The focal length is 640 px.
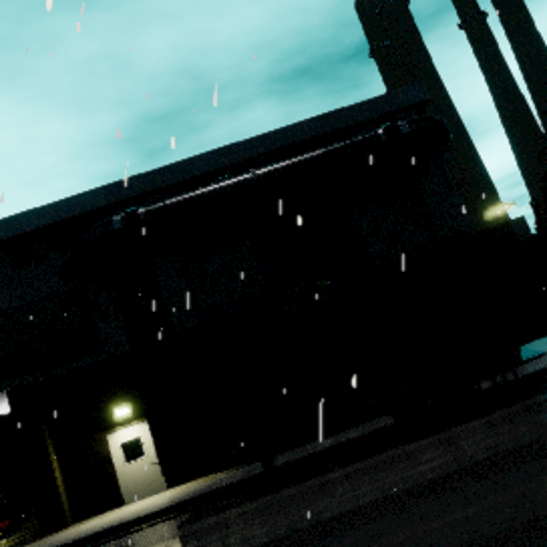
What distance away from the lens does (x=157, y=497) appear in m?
21.3

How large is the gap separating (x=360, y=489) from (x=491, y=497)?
13.1 ft

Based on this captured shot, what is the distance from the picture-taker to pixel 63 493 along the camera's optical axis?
73.8ft

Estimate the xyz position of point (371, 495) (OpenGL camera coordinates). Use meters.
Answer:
(1.72, -3.78, -11.28)

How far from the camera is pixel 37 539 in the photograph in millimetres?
21985

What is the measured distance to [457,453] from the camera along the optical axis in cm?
1210

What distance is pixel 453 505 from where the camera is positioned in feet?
28.7

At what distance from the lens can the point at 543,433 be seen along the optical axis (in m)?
11.1

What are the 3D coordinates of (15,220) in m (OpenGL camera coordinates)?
(-9.01, 1.96, -23.14)

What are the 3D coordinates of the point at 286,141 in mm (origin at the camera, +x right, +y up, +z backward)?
(547, 4830, -23054)

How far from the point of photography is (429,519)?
28.0 feet

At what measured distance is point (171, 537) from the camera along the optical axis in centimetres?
1452

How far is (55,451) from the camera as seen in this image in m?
22.9
